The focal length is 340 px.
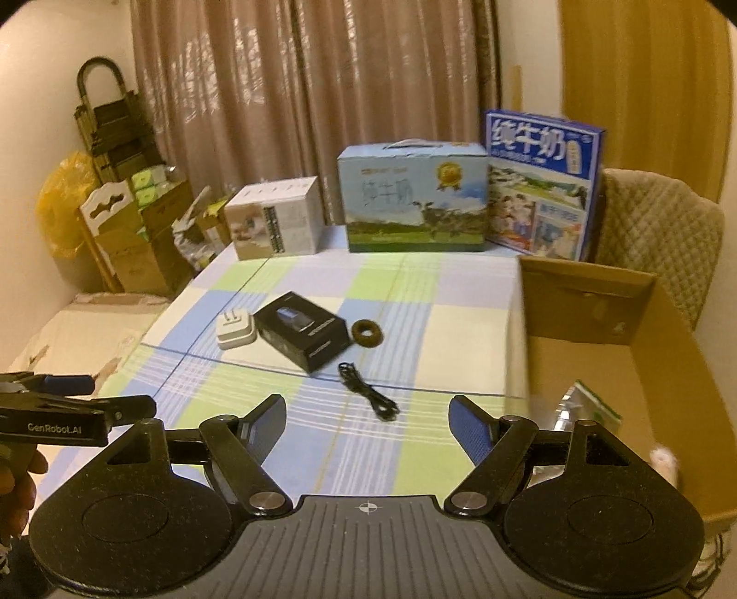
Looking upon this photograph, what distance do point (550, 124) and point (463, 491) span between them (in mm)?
617

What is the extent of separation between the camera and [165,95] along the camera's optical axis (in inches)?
53.27

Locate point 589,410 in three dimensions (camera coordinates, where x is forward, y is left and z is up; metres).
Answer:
(0.310, -0.239, -0.099)

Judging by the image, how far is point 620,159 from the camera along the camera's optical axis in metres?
0.534

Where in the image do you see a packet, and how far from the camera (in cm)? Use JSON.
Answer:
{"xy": [587, 407], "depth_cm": 31.5}

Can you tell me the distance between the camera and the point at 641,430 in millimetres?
310

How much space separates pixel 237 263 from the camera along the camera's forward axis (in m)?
0.716

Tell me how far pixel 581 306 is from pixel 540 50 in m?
0.639

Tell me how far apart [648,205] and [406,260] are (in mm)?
563

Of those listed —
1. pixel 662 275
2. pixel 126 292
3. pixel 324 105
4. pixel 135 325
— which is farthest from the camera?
pixel 324 105

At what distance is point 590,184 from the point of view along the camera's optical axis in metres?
0.467

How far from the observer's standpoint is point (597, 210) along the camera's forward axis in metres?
0.564

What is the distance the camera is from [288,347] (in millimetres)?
454

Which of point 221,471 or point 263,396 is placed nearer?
point 221,471

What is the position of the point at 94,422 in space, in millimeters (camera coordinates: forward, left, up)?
(141, 153, -58)

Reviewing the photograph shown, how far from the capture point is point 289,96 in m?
1.294

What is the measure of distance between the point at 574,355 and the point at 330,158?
1389 millimetres

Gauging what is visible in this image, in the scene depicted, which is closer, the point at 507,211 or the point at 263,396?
the point at 263,396
